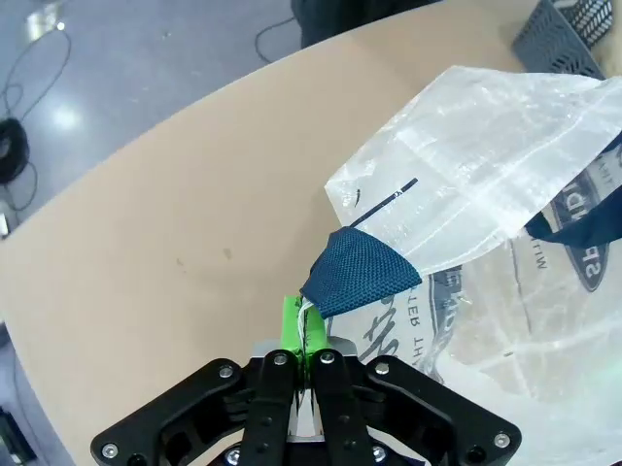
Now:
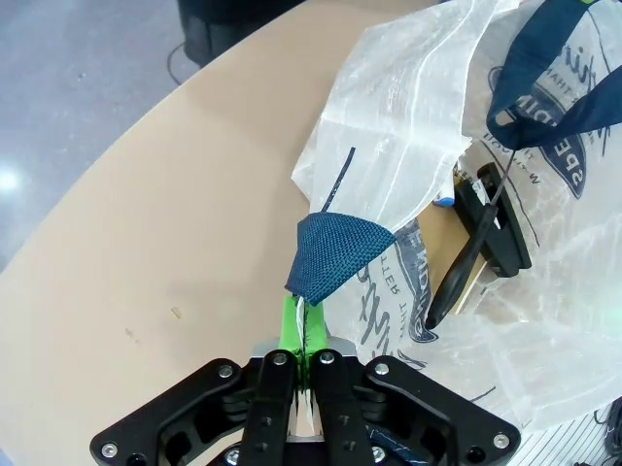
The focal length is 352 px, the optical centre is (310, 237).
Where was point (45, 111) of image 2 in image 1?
[124, 61]
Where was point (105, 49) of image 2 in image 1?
[194, 16]
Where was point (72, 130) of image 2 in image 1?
[147, 85]
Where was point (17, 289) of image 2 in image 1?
[81, 204]
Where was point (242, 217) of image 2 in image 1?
[306, 186]
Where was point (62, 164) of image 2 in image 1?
[131, 114]
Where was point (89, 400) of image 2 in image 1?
[122, 317]
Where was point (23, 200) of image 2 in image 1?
[85, 139]
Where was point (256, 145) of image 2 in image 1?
[331, 128]
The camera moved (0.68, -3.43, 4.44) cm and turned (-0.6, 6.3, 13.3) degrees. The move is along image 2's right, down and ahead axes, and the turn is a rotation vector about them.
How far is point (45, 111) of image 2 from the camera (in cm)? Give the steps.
Match in image 1: (124, 61)
Lens distortion: too large to triangulate
Depth ≈ 123.3 cm
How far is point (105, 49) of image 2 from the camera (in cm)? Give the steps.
Match in image 1: (194, 16)
Lens distortion: too large to triangulate
Depth ≈ 128.4 cm
